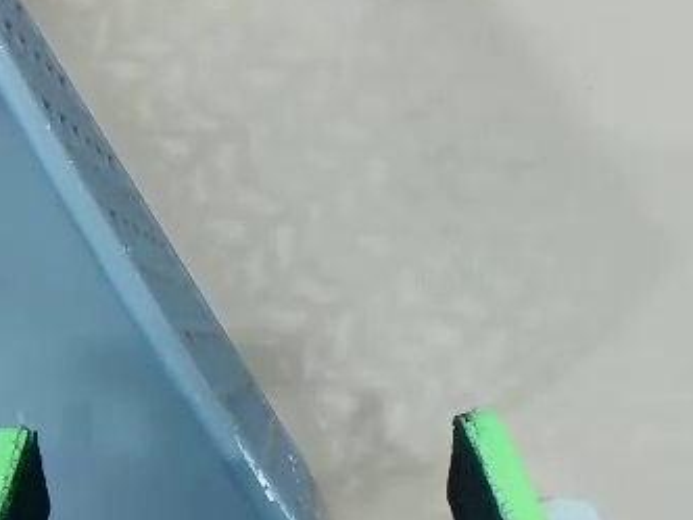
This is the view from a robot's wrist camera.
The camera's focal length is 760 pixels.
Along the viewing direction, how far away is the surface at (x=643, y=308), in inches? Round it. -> about 10 inches
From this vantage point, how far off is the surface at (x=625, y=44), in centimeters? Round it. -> about 26 centimeters
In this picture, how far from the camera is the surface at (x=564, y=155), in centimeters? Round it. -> about 26 centimeters
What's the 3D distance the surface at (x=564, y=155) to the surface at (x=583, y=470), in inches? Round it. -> about 4 inches
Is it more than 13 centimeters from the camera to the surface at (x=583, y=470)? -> yep
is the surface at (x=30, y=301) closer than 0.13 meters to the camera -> nope
